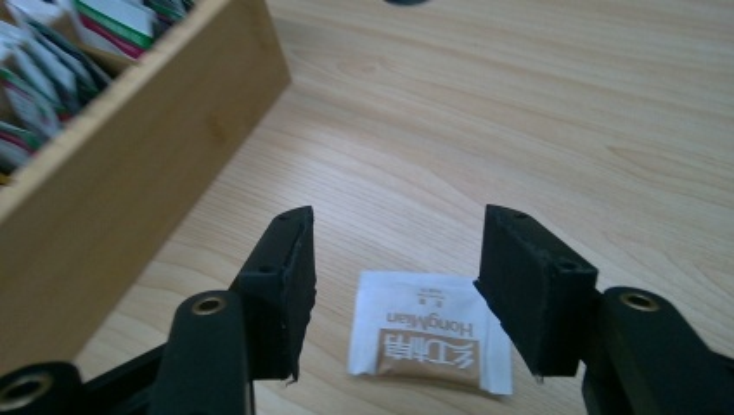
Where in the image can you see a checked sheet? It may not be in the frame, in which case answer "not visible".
not visible

